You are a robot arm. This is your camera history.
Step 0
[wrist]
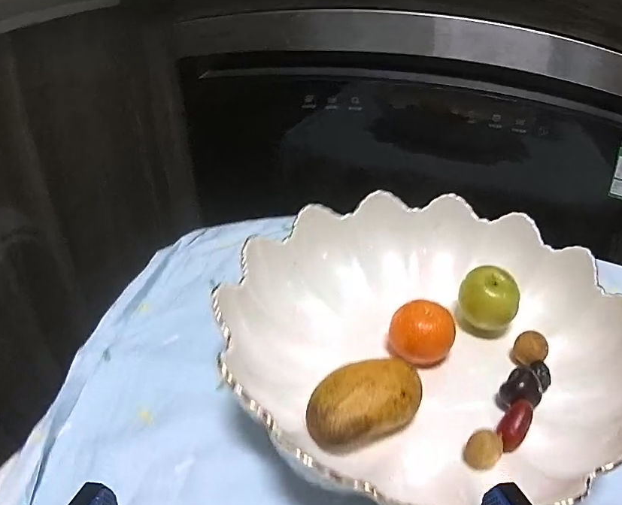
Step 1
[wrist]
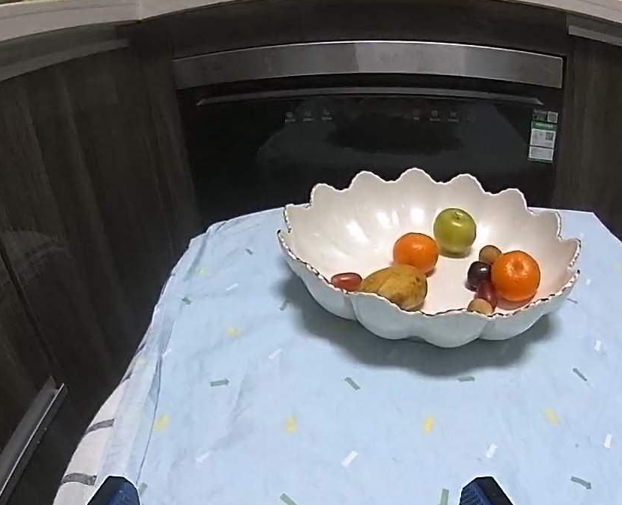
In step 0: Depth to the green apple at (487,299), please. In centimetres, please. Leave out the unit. 31.1
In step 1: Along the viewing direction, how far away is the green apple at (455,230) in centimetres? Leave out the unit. 46.6
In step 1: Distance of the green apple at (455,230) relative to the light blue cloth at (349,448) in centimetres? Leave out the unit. 27.0
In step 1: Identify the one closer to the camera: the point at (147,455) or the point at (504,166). point at (147,455)
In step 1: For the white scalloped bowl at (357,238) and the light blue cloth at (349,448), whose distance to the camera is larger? white scalloped bowl
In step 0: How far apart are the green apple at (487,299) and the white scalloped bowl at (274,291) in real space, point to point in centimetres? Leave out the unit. 15.2
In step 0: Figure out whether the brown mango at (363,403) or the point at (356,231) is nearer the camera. brown mango at (363,403)
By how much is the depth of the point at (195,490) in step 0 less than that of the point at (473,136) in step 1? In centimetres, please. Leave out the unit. 43.6
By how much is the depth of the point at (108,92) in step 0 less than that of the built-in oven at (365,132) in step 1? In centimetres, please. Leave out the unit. 18.8
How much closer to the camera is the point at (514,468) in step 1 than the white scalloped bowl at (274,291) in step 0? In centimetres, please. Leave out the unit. 7.1
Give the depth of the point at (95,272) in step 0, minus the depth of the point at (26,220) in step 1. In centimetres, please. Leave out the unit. 11.3
